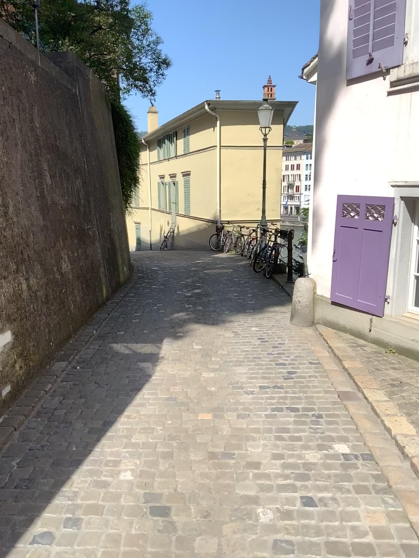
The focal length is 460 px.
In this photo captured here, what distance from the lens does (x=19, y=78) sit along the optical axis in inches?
172

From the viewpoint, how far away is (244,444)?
2.78 meters

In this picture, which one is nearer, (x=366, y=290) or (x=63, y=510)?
(x=63, y=510)

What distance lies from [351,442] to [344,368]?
4.21 feet

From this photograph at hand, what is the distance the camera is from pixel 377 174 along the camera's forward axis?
4.38 metres

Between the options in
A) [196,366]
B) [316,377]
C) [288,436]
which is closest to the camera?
[288,436]

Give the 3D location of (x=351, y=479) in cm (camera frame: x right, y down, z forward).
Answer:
(74, 106, 243)

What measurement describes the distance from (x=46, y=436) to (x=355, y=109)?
13.3ft

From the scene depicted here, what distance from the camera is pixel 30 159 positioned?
433cm

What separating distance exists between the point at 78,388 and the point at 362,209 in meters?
3.12

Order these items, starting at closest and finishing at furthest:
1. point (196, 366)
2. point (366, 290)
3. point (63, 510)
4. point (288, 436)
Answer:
point (63, 510), point (288, 436), point (196, 366), point (366, 290)

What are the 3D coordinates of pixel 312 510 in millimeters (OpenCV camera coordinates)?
(476, 1090, 2174)

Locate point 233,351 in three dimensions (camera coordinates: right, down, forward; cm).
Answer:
(23, 74, 464)

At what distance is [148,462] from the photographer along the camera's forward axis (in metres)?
2.58

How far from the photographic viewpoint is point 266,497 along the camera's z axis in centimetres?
227

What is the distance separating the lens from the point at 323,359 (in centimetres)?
428

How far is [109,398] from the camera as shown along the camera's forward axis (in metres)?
3.47

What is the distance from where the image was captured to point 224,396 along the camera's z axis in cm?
350

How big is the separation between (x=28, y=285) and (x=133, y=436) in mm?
1648

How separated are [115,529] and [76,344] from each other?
9.61ft

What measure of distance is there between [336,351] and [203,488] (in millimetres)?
2505
